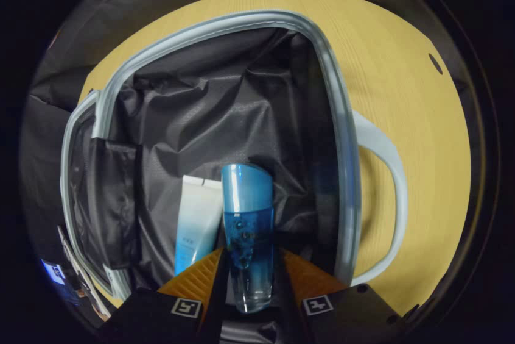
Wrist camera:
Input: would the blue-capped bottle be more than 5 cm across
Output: no
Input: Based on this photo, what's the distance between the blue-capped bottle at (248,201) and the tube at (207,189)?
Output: Roughly 6.6 cm.
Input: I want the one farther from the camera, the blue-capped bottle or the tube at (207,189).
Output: The tube is the more distant one.
